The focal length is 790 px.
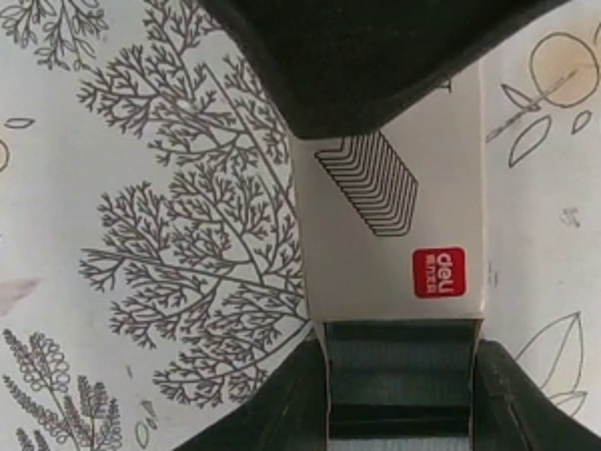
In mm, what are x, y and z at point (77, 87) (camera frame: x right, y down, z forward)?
(-38, -24, 143)

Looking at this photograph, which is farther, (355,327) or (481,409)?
(355,327)

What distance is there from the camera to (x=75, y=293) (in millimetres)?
156

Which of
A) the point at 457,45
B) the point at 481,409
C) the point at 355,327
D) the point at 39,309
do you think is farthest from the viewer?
the point at 39,309

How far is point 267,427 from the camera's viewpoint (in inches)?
3.90

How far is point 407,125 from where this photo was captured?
12.1cm

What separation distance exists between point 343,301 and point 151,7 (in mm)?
58

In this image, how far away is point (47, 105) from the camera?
144mm

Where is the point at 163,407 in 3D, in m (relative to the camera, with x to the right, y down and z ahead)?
(-0.027, 0.037, 0.161)

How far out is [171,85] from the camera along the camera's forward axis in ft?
0.46

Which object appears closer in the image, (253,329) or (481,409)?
(481,409)

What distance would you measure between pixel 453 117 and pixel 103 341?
8.2 centimetres

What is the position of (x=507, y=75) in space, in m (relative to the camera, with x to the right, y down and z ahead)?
(0.035, -0.025, 0.131)

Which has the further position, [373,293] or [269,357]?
[269,357]

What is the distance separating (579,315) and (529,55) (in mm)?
50

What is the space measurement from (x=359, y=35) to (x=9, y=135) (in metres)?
0.08

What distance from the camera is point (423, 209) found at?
4.91 inches

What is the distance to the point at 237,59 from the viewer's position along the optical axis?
5.39 inches

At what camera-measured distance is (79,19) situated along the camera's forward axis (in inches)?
5.46

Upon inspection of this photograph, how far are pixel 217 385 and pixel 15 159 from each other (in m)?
0.06

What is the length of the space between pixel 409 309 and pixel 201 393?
0.167ft

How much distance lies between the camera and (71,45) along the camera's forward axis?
14.0 centimetres

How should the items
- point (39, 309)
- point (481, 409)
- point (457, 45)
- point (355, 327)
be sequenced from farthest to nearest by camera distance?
point (39, 309) → point (355, 327) → point (481, 409) → point (457, 45)
